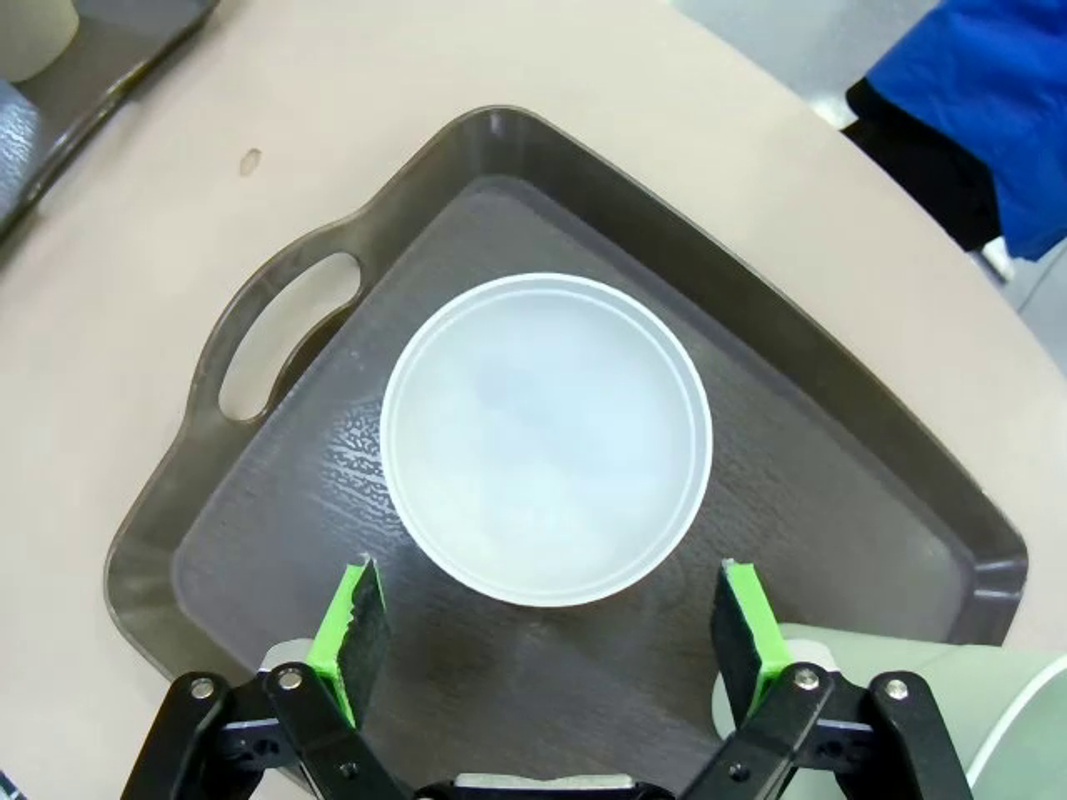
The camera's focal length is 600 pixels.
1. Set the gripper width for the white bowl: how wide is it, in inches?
4.5 inches.
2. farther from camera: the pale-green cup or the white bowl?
The white bowl.
